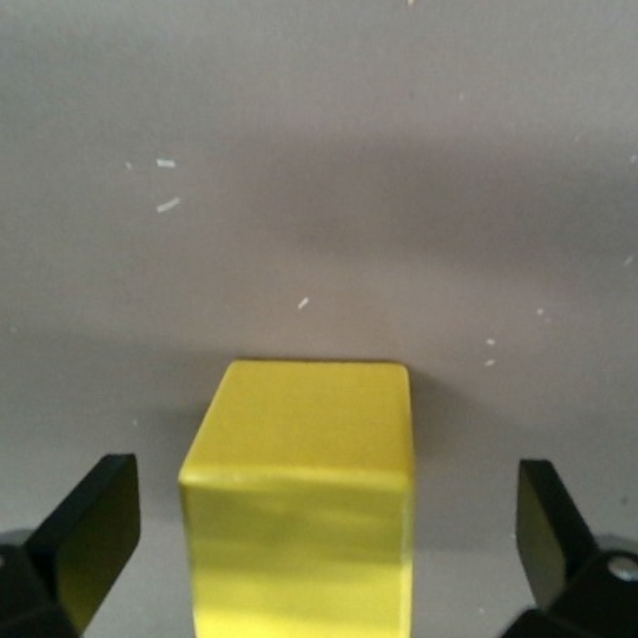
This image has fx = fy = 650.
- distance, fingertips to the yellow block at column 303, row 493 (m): 0.027
